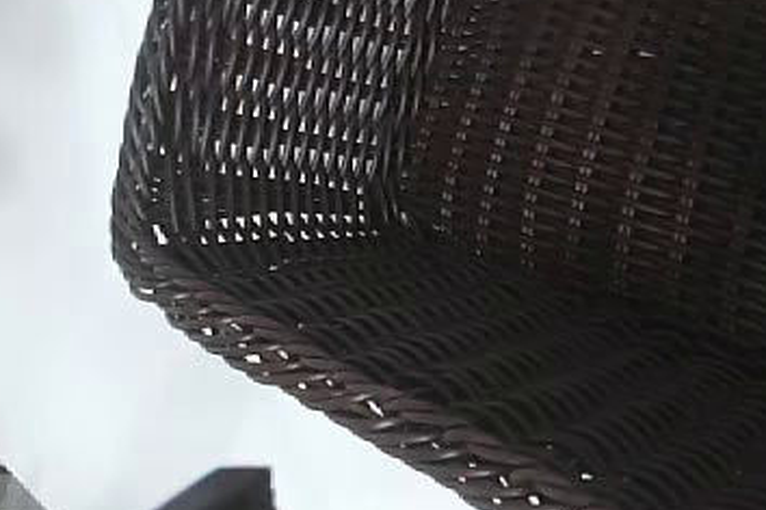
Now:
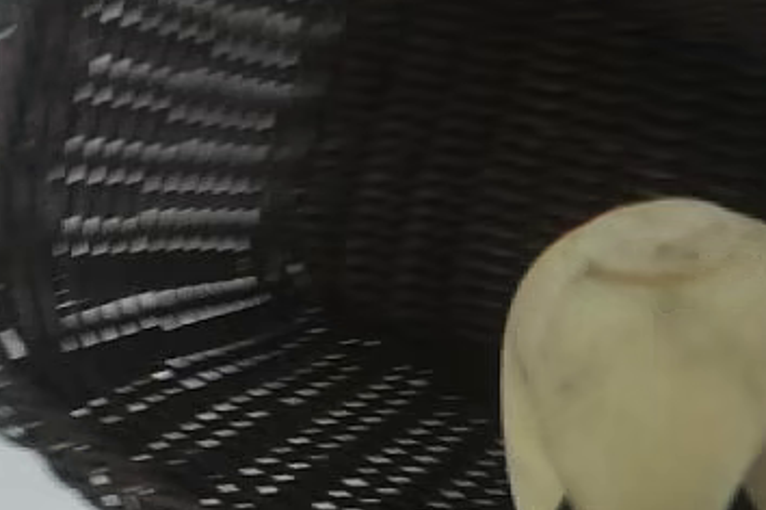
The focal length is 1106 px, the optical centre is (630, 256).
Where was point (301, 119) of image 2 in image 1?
[412, 81]
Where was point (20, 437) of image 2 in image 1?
[151, 294]
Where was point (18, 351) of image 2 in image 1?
[164, 239]
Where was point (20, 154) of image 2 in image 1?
[177, 79]
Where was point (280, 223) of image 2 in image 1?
[393, 173]
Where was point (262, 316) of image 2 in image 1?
[372, 242]
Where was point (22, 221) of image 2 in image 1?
[176, 134]
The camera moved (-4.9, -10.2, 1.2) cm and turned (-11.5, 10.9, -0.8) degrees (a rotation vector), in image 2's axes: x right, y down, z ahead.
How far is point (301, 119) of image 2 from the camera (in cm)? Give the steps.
In image 1: (412, 81)
Lens distortion: small
Without the rotation = (412, 81) rotated by (11.5, -10.9, 0.8) degrees = (166, -182)
Disparity in y = -182 − 119 = -301 px
Pixels from centre = -182 − 256 = -438 px
Depth = (focal length × move down − pixels from centre × move ahead) ÷ disparity = (1106 × (-10.2) − (-438) × 1.2) ÷ (-301) = (-11281.2 − (-525.6)) ÷ (-301) = -10755.6 ÷ (-301) = 35.7 cm
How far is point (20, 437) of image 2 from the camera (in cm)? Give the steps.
In image 1: (151, 294)
Lens distortion: too large to triangulate
Estimated depth ≈ 28.8 cm
